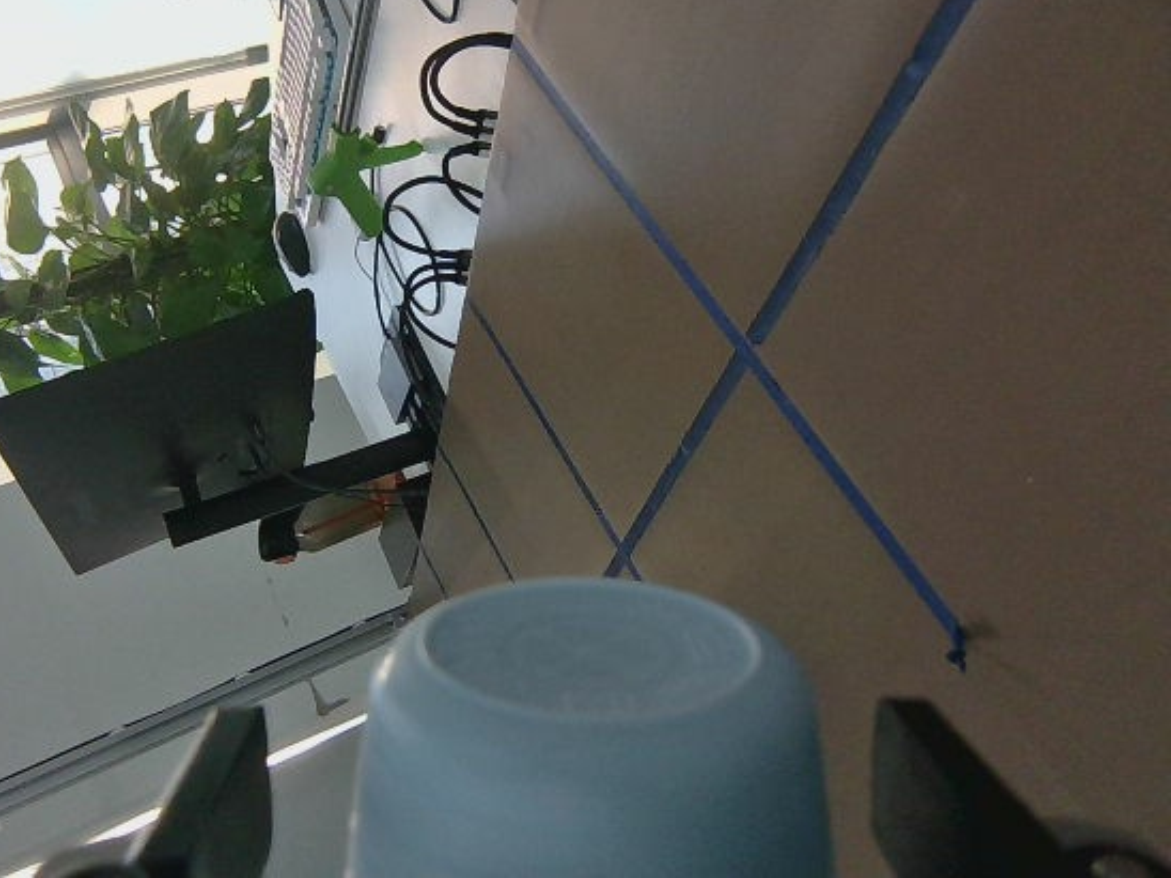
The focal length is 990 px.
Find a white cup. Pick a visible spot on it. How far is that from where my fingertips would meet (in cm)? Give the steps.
Where the fingertips would meet: pixel (564, 722), depth ≈ 16.0 cm
White cup: pixel (565, 727), depth ≈ 12.9 cm
Forward = object depth − fingertip depth = 12.9 − 16.0 = -3.1 cm
Right of the fingertips ≈ -0.2 cm
Down from the fingertips ≈ -1.1 cm
Straight-line distance = √(forward² + right² + down²) = √((-3.1)² + (-0.2)² + (-1.1)²) = 3.3 cm
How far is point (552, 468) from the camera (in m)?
0.74
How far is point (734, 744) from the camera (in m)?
0.13
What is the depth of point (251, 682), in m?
1.26
